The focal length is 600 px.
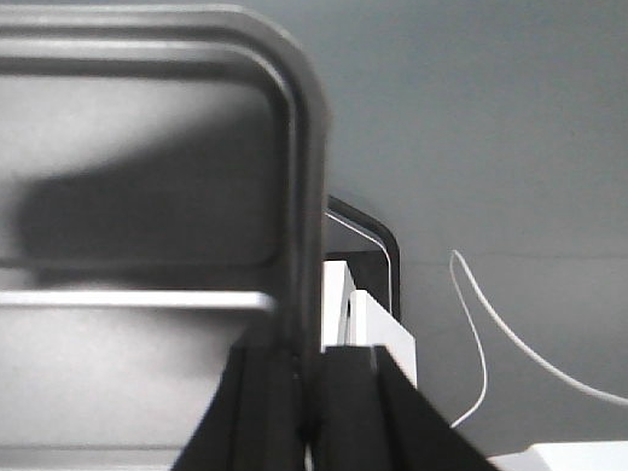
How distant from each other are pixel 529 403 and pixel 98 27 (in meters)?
1.41

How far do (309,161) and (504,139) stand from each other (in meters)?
0.86

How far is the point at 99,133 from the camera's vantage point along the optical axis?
0.13m

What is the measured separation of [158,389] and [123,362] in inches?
0.46

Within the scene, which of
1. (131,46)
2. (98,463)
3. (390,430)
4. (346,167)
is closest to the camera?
(390,430)

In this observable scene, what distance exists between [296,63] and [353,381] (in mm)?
64

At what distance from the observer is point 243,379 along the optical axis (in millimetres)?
110

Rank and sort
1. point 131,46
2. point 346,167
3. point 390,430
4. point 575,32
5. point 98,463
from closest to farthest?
point 390,430
point 131,46
point 98,463
point 575,32
point 346,167

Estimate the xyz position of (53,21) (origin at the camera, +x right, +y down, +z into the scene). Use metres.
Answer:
(-0.051, -0.042, 0.116)

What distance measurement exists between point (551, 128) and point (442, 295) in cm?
48.8

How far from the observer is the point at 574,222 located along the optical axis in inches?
38.95

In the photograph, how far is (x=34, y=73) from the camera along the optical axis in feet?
0.41

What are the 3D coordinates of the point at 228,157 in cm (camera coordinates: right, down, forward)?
(-1.9, -1.7, 13.2)

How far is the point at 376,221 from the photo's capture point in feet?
4.01

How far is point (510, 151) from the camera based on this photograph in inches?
36.54

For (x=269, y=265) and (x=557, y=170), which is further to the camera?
(x=557, y=170)

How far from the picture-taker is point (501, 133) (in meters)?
0.92

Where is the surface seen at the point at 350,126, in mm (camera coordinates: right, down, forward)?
(64, -189, 1030)

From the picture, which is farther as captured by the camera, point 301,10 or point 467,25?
point 301,10

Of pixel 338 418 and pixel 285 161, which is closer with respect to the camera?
pixel 338 418

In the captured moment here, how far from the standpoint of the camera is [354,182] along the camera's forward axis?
3.748ft

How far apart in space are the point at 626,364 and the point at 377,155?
0.79 meters

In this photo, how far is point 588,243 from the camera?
3.266 ft
